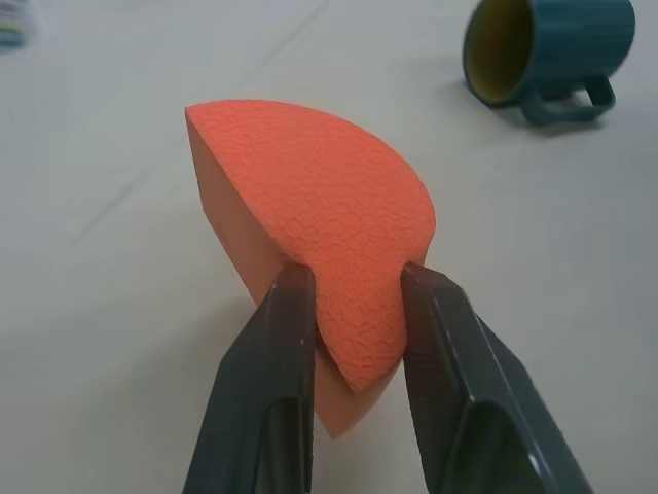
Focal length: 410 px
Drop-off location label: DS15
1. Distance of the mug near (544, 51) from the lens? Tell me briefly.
26 centimetres from the camera.
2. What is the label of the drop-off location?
DS15
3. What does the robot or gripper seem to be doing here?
It seems to be picking up or moving an orange block.
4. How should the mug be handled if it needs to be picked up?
Gently, by the handle or body.
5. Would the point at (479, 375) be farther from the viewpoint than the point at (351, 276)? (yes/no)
No.
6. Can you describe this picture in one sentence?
Dark gripper fingers hold an orange block with a curved side and a textured face above a pale surface, with a teal mug lying on its side nearby.
